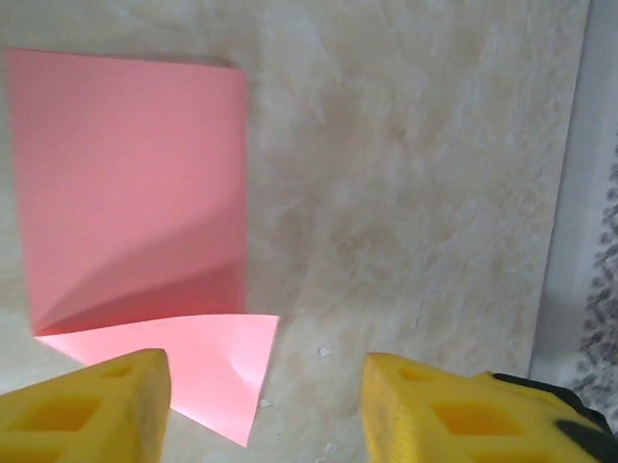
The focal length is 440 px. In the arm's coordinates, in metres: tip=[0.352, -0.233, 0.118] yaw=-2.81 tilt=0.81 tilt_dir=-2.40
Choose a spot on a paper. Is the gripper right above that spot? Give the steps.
Paper: pixel (129, 191)
Spot straight below the gripper: (77, 269)
Error right in the picture: about 0.022 m
Error up in the picture: about 0.028 m
Picture right, in the arm's axes = (cos(yaw), sin(yaw)) = (cos(-2.81), sin(-2.81)) = (-0.946, -0.326)
Picture up, in the arm's axes = (-sin(yaw), cos(yaw)) = (0.326, -0.946)
Move = error right * picture right + error up * picture up = 0.022 * (-0.946, -0.326) + 0.028 * (0.326, -0.946) = (-0.012, -0.034) m
New position = tip + move = (0.352, -0.233) + (-0.012, -0.034) = (0.340, -0.267) m
Distance to move = sqrt((-0.012)^2 + (-0.034)^2) = 0.036 m
Lined up (within 0.02 m)? 0.036 >= 0.02, so no
